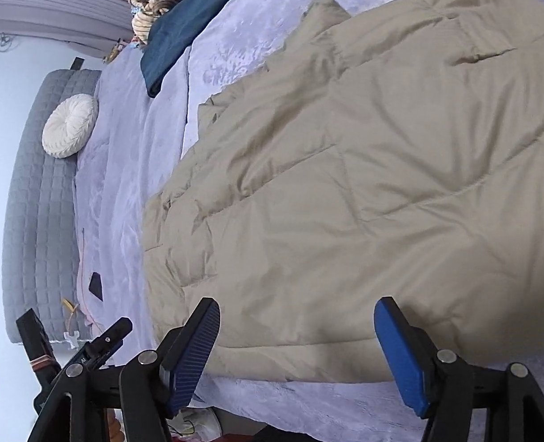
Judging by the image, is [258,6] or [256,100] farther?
[258,6]

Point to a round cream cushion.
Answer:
(69, 132)

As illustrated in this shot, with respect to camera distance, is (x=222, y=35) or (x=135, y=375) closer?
(x=135, y=375)

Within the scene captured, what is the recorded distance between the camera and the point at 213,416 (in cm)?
124.5

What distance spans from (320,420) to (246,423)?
1271 millimetres

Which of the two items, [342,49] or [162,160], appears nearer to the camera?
[342,49]

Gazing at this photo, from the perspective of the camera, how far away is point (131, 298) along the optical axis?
56.7 cm

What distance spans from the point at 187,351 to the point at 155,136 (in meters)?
0.593

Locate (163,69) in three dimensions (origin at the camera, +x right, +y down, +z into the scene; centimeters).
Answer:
(-29.1, -39.5, 59.6)

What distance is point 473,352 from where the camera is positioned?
9.8 cm

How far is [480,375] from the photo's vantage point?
59 mm

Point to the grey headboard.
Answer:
(37, 205)

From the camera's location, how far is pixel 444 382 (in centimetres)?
5.7

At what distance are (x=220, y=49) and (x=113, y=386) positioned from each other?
0.546 m

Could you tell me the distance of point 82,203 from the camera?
104.0cm

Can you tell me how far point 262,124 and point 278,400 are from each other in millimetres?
271

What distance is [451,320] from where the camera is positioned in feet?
0.346

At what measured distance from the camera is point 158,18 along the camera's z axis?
61.9 cm

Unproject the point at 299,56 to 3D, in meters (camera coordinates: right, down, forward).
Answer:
(0.019, -0.135, 0.193)
